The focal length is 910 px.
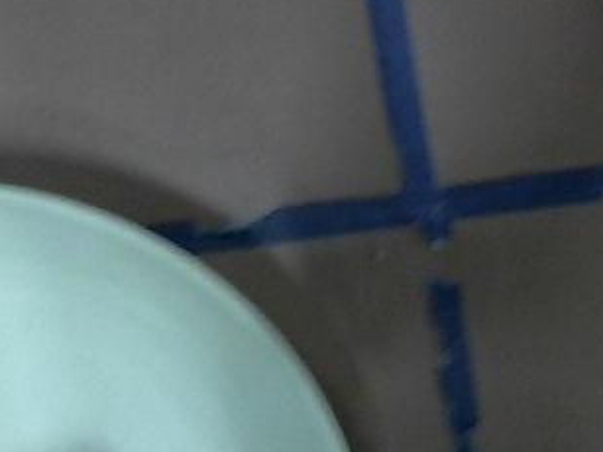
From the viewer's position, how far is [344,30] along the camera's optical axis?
0.237 m

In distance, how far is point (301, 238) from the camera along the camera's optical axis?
0.805 ft

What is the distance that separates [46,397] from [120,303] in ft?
0.117

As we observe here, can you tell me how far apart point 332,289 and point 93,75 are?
84 mm

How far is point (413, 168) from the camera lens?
0.788 feet

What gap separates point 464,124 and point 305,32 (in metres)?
0.048

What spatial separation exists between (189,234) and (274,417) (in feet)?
0.177

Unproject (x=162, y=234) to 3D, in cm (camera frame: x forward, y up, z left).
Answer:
(24.8, -0.3, 3.7)

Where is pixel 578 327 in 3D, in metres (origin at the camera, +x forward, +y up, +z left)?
(0.245, -0.028, -0.076)

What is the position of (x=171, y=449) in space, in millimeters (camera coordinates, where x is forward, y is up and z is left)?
(252, -62, 36)

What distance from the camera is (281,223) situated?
9.64 inches

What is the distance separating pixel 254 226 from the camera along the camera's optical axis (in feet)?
0.806

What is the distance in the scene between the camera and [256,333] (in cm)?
24.2

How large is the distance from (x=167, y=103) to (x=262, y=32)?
3.1 cm

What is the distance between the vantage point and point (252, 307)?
0.244 m

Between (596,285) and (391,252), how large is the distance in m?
0.057

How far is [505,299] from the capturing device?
245mm

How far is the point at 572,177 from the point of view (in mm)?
236
